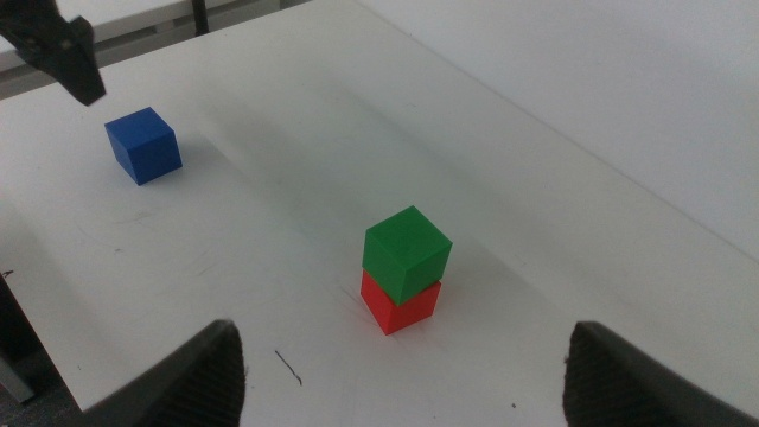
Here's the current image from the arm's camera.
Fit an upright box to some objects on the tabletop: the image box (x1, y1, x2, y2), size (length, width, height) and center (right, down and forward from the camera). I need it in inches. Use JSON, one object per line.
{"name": "red cube", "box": [361, 270, 441, 334], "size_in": [2.6, 1.4, 1.7], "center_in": [0.5, 3.3, 18.4]}

